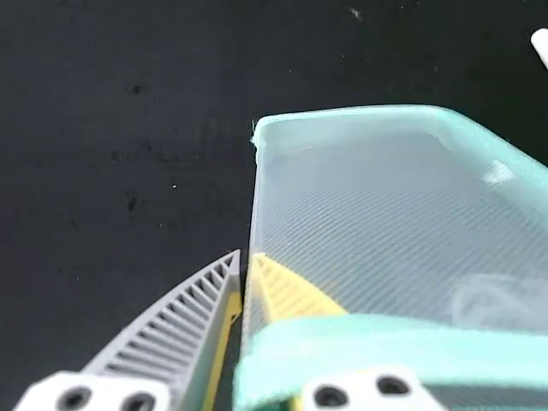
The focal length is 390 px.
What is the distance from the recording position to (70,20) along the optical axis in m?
0.270

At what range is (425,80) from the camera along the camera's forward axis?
242mm

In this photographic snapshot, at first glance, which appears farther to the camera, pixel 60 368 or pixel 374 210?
pixel 60 368

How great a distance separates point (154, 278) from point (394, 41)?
0.700 ft

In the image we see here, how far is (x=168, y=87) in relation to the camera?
258mm

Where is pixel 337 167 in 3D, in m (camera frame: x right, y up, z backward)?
(0.039, 0.018, -0.207)

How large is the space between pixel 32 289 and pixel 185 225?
11.1 centimetres

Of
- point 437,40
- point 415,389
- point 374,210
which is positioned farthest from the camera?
point 437,40

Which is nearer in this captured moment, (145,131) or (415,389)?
(415,389)

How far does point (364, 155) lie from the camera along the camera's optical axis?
20.8 cm

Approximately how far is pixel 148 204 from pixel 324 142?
4.73 inches

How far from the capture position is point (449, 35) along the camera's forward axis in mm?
243

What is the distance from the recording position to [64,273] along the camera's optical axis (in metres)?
0.255

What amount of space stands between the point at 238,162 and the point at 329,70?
82 mm

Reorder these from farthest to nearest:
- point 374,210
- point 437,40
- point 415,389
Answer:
point 437,40, point 374,210, point 415,389

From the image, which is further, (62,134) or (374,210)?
(62,134)

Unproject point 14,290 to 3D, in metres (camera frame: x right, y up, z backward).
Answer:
(-0.166, -0.060, -0.259)

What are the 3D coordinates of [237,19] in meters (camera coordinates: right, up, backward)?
(-0.018, 0.119, -0.258)

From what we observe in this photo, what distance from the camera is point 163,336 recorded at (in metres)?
0.092

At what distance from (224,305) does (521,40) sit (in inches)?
9.76

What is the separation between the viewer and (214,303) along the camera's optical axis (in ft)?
0.342

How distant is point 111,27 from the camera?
0.873ft

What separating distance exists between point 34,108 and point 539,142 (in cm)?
32.5
